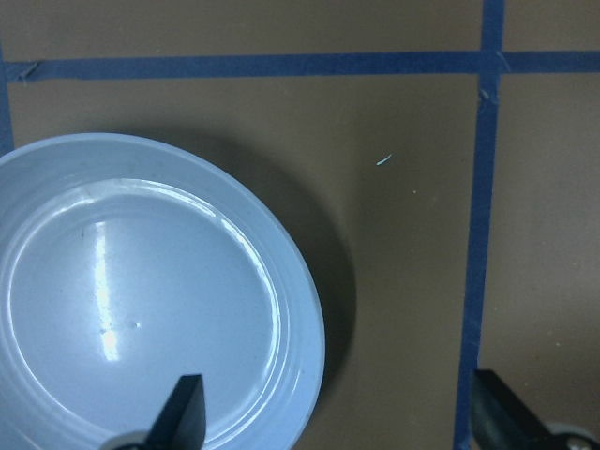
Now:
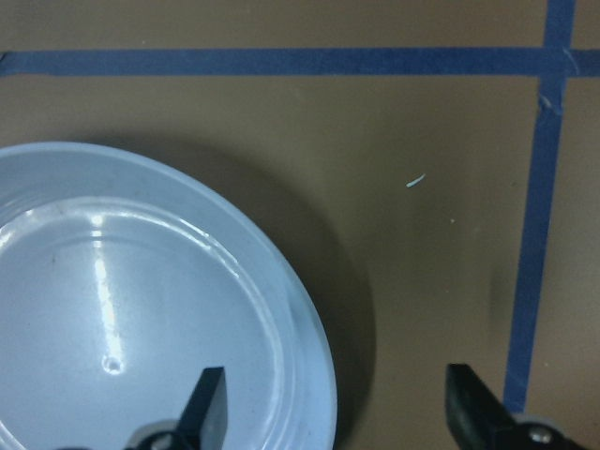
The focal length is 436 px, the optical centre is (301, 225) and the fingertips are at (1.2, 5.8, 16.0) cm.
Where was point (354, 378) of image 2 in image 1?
[339, 324]
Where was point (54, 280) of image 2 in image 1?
[83, 252]
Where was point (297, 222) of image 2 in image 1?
[289, 196]
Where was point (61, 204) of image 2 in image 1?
[89, 187]
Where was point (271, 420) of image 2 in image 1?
[270, 364]
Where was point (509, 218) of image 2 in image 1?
[460, 188]
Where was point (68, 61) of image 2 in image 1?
[94, 67]
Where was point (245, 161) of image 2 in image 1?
[245, 147]
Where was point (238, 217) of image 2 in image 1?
[241, 189]
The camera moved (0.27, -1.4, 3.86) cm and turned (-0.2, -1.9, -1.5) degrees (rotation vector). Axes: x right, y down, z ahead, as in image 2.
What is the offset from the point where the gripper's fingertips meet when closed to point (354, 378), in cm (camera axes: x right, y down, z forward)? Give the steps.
In image 1: (339, 324)
Lens distortion: small
Without the rotation = (339, 324) rotated by (0.2, 1.9, 1.5) degrees = (351, 324)
Disparity in y = 324 - 378 = -54 px
Pixels from centre = 324 - 225 = 99 px
Depth = (focal length * move down - pixels from centre * move ahead) / disparity = (436 * (-1.4) - 99 * 3.86) / (-54) = (-610.4 - 382.14) / (-54) = -992.54 / (-54) = 18.4 cm
Right of the camera = (x - centre x) * depth / focal length = (354 - 301) * 18.4 / 436 = 2.2 cm
Down from the camera = (y - centre y) * depth / focal length = (378 - 225) * 18.4 / 436 = 6.5 cm
From the fingertips = (right, down, depth) - fingertips = (2.2, 6.5, 18.4) - (1.2, 5.8, 16.0) = (1.0, 0.7, 2.4) cm
Between the fingers? no
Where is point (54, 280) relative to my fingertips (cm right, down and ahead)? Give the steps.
In image 1: (83, 252)
Lens distortion: small
Without the rotation = (83, 252) rotated by (0.2, 1.9, 1.5) degrees = (100, 245)
Disparity in x = 100 - 54 = 46 px
Pixels from centre = 100 - 301 = -201 px
Depth = (focal length * move right - pixels from centre * move ahead) / disparity = (436 * 0.27 - (-201) * 3.86) / 46 = (117.72 - (-775.86)) / 46 = 893.58 / 46 = 19.4 cm
Right of the camera = (x - centre x) * depth / focal length = (54 - 301) * 19.4 / 436 = -11.0 cm
Down from the camera = (y - centre y) * depth / focal length = (280 - 225) * 19.4 / 436 = 2.4 cm
From the fingertips = (right, down, depth) - fingertips = (-11.0, 2.4, 19.4) - (1.2, 5.8, 16.0) = (-12.2, -3.4, 3.4) cm
Between the fingers? no
